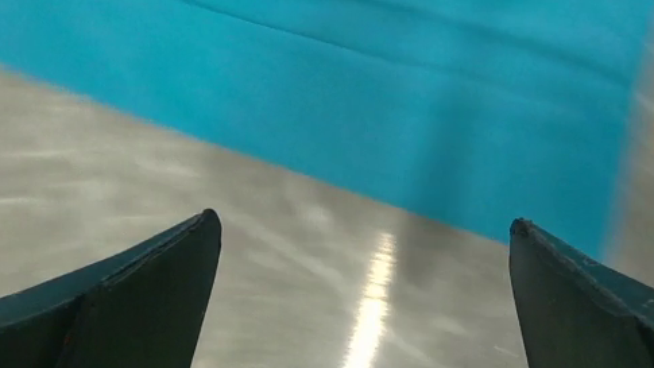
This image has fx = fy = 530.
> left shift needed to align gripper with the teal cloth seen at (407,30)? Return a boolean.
False
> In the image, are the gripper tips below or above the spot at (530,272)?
Above
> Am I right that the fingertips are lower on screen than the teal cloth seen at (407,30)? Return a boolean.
True
